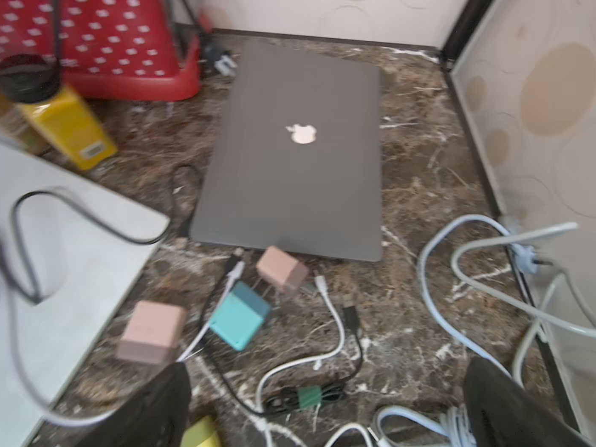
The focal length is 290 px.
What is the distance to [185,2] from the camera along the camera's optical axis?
1.107ft

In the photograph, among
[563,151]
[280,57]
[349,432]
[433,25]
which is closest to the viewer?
[349,432]

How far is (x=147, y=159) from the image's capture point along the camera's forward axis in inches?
14.34

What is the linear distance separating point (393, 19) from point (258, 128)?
0.32m

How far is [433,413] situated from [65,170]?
0.46 metres

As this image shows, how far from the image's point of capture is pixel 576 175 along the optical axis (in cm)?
31.1

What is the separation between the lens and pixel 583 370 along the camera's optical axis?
0.31 m

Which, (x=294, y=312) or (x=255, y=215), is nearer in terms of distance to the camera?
(x=294, y=312)

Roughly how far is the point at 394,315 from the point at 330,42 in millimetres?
423

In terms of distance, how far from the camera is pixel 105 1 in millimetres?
293

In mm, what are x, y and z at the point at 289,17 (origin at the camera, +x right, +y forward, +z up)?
(-12, 476, 326)

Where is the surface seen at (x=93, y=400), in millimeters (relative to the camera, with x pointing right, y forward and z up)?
(-172, 271, -140)

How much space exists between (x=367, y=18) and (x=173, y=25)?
0.32 m

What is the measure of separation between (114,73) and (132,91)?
0.02 meters

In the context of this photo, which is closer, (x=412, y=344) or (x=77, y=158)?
(x=412, y=344)

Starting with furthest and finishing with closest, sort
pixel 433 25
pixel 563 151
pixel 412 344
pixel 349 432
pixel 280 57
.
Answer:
pixel 433 25 → pixel 280 57 → pixel 563 151 → pixel 412 344 → pixel 349 432

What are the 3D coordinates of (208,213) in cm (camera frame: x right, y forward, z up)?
(-9.5, 32.7, 1.1)

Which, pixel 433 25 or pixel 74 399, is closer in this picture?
pixel 74 399

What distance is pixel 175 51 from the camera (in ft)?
1.15

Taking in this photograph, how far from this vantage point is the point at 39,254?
0.30 meters

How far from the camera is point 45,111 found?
0.28 m

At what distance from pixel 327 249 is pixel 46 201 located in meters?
0.29

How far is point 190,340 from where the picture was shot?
0.29 metres
